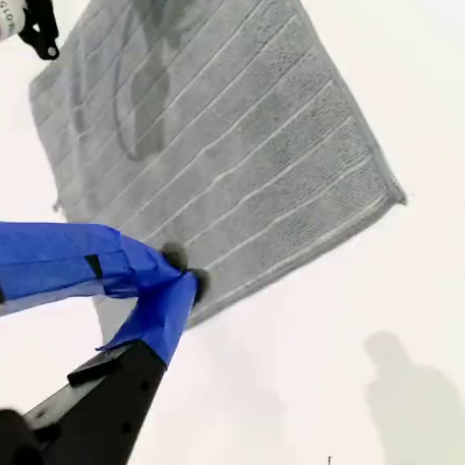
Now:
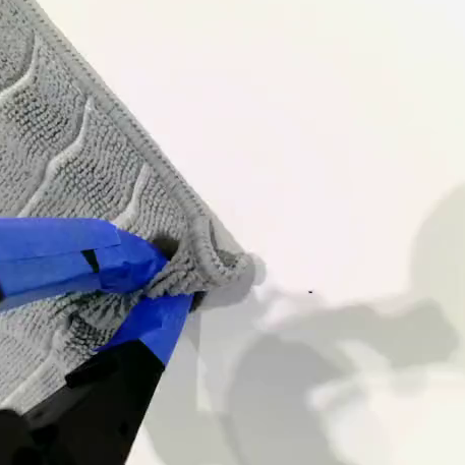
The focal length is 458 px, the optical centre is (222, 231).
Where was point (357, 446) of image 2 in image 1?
[448, 357]
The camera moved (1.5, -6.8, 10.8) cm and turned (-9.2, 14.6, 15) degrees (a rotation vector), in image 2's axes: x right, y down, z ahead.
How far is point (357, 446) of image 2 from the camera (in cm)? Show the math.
Same point in image 1: (448, 357)
Lens distortion: small
Without the rotation = (448, 357) rotated by (9.2, -14.6, -15) degrees = (327, 232)
Shift in y = 232 - 446 = -214 px
Pixels from centre = 232 - 231 = 1 px
Depth = (focal length * move down - pixels from centre * move ahead) / shift = (458 * (-6.8) - 1 * 10.8) / (-214) = (-3114.4 - 10.8) / (-214) = -3125.2 / (-214) = 14.6 cm
